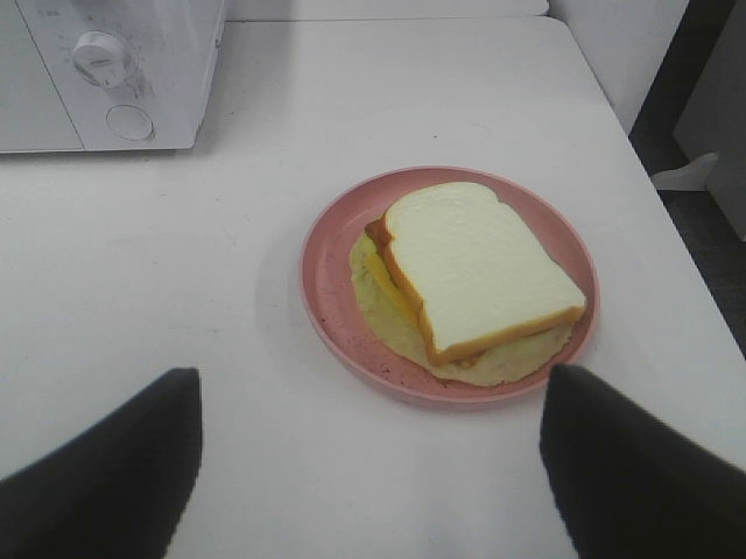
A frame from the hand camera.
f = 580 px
Question: Verify: TCP axis passes within 4.6cm of the pink plate at [328, 292].
Answer: nope

Question: Which way is the sandwich at [478, 268], left or right of the gripper jaws?
Answer: The sandwich at [478, 268]? right.

Question: Along the direction of approach, how far does the pink plate at [328, 292] lie ahead of the tips? Round it.
Answer: About 29cm along the axis.

